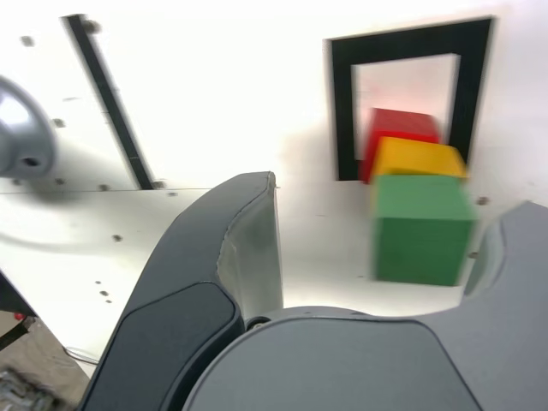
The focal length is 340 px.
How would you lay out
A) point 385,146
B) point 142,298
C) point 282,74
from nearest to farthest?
point 142,298
point 385,146
point 282,74

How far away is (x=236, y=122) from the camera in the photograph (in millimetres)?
264

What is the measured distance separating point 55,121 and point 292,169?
22.0cm

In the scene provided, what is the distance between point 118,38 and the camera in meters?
0.245

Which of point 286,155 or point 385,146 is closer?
point 385,146

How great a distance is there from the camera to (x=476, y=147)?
23.6 centimetres

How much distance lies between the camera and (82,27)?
0.247m

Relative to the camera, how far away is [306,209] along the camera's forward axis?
297mm

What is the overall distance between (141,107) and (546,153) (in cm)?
30.3

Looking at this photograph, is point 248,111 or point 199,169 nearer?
point 248,111

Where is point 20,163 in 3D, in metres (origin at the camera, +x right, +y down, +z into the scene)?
(-0.235, -0.040, 0.310)

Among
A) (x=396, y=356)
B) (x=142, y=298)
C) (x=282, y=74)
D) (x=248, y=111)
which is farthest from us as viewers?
(x=248, y=111)

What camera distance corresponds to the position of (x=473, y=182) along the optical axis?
0.251m

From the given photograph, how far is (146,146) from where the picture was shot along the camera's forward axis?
11.63 inches

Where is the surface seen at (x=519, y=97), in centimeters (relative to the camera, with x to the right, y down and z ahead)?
(15.9, -7.0, 21.2)

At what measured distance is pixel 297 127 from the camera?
0.838ft

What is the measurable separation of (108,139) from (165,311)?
0.274 meters

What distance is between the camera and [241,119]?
0.262 meters

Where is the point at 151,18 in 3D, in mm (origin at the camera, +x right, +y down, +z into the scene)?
(-84, -132, 232)

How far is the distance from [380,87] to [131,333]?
0.714 feet

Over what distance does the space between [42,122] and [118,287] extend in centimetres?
22.3

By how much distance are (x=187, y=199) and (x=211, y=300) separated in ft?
0.851

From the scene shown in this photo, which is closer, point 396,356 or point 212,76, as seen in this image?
point 396,356
